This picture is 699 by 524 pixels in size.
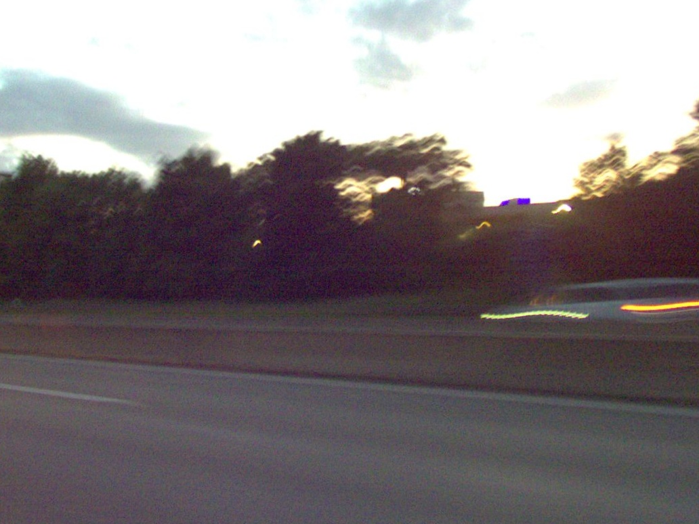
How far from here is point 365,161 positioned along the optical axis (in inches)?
1571

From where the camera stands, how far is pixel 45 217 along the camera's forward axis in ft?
192

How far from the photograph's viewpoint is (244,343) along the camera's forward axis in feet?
44.1

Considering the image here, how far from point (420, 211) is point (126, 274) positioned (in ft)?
91.0

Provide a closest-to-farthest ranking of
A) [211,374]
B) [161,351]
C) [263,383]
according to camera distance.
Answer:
1. [263,383]
2. [211,374]
3. [161,351]

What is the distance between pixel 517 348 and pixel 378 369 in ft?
7.65

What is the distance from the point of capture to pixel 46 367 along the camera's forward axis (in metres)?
14.4

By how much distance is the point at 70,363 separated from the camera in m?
15.4

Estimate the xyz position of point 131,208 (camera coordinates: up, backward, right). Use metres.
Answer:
(4.81, -59.75, -19.83)

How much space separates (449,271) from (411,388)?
32.1 m

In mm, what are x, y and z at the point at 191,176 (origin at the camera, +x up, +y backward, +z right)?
(6459, -51272, -12228)

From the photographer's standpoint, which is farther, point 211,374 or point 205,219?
point 205,219

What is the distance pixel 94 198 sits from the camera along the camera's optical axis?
58713 mm

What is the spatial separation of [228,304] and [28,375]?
34.8m

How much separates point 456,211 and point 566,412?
3341cm

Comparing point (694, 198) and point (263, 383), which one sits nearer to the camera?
point (263, 383)

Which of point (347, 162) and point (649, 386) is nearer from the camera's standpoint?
point (649, 386)

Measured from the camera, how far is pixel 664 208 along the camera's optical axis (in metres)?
34.3

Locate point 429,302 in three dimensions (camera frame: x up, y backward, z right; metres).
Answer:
(-2.06, -35.99, 4.00)

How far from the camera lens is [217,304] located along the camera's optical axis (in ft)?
158

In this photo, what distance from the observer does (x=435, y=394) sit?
33.6ft

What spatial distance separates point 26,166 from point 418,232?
147ft

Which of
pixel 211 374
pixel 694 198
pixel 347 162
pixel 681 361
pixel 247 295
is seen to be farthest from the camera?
pixel 247 295
